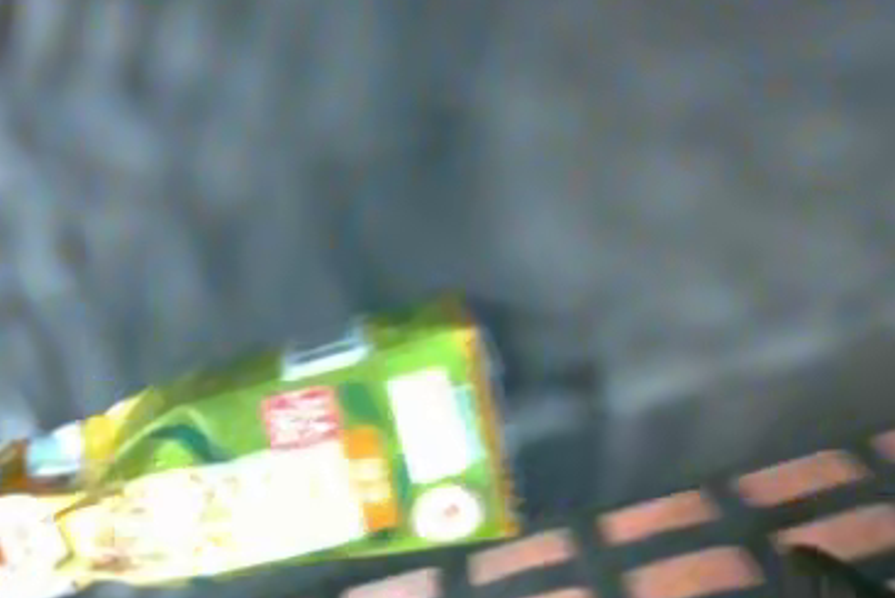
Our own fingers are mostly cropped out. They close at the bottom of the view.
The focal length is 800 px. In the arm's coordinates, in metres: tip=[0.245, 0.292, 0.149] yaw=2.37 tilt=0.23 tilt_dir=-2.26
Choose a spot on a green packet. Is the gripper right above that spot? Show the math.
Green packet: pixel (315, 455)
Spot straight below the gripper: (394, 390)
Offset right in the picture ≈ -0.016 m
Offset up in the picture ≈ -0.015 m
Picture right, in the arm's axes = (cos(yaw), sin(yaw)) = (cos(2.37), sin(2.37)) = (-0.717, 0.697)
Picture up, in the arm's axes = (-sin(yaw), cos(yaw)) = (-0.697, -0.717)
Move = offset right × picture right + offset up × picture up = -0.016 × (-0.717, 0.697) + (-0.015) × (-0.697, -0.717) = (0.022, 0.000) m
Target = tip + move = (0.245, 0.292) + (0.022, 0.000) = (0.267, 0.292) m
Length of the move = √(0.022² + 0.000²) = 0.022 m
Lined up (within 0.02 m)? 0.022 ≥ 0.02, so no
